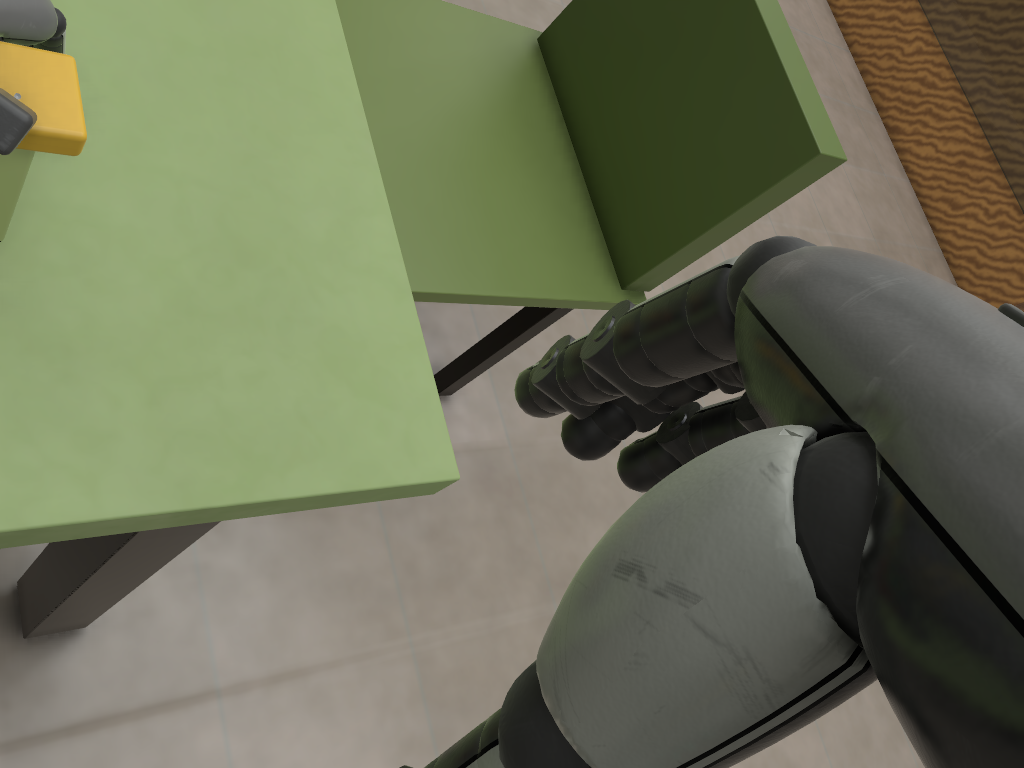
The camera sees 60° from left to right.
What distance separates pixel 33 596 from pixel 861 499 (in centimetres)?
111.0

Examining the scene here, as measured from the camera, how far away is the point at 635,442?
191 millimetres

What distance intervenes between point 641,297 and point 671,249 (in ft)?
0.367

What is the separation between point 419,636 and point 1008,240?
2705 millimetres

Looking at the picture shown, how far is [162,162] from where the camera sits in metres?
0.543

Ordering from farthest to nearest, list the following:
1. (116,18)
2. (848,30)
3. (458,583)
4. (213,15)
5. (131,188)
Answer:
(848,30)
(458,583)
(213,15)
(116,18)
(131,188)

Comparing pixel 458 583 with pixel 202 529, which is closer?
pixel 202 529

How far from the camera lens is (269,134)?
1.977 ft

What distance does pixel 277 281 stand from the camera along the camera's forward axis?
559mm

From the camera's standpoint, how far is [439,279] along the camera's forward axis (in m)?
1.051

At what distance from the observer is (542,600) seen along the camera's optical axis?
152.8cm

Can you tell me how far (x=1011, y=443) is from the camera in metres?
0.064

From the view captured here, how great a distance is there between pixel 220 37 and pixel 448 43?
2.244 ft

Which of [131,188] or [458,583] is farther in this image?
[458,583]

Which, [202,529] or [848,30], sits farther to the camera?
[848,30]

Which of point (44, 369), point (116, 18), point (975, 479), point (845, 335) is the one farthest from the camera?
point (116, 18)

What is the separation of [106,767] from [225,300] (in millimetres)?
782

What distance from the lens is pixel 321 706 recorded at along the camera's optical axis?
122.6 centimetres

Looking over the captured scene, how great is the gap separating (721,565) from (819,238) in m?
2.830

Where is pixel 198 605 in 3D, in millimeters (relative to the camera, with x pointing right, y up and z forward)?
(-418, -296, 1181)

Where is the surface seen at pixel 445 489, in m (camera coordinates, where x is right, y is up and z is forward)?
(-0.113, -0.179, 1.498)

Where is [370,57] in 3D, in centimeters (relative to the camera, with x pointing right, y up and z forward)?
(-18.1, 41.8, 113.3)

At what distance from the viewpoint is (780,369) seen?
92 mm
